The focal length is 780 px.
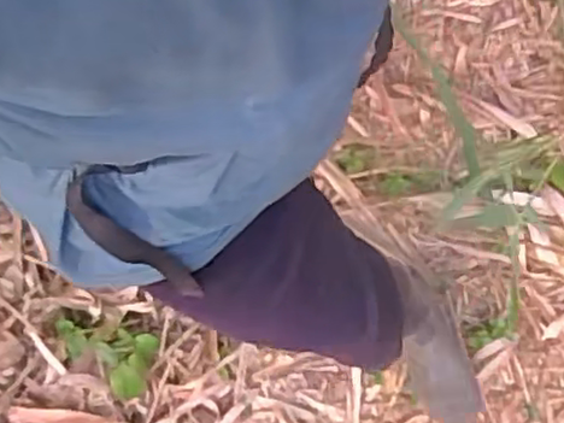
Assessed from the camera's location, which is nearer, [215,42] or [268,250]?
[215,42]

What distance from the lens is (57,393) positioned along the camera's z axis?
144.1 centimetres

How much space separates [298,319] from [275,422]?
0.68 metres

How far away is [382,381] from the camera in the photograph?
1371 millimetres

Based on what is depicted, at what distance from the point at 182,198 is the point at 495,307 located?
981 mm

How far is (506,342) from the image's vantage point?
1357 millimetres

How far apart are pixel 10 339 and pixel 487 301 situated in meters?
0.86

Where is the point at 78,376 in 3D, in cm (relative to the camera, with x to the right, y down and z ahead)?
(-34.9, 28.3, 141.1)

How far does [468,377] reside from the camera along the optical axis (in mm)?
1286

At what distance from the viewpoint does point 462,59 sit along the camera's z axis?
1483 millimetres

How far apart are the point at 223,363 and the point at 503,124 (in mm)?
674

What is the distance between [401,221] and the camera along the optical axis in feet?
4.66

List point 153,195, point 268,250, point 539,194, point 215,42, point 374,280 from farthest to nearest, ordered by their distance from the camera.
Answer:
point 539,194 → point 374,280 → point 268,250 → point 153,195 → point 215,42

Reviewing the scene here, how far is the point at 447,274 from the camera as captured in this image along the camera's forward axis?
140.3 cm

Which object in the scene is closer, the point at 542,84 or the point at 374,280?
the point at 374,280

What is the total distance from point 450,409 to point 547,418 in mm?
212

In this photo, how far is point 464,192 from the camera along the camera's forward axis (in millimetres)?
1407

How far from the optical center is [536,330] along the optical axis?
1.36 metres

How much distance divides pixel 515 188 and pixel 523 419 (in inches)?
16.04

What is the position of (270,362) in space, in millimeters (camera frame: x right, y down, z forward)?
(-17, 260, 1385)

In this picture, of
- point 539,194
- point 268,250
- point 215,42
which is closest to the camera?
point 215,42

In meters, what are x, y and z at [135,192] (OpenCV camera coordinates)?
(-0.095, -0.013, 0.518)

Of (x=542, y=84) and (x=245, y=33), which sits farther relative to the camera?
(x=542, y=84)
